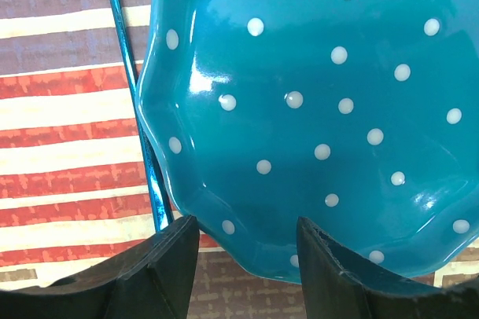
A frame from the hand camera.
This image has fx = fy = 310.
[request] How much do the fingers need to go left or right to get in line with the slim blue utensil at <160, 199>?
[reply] 4.8 centimeters left
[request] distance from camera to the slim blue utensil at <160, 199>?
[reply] 16.9 centimeters
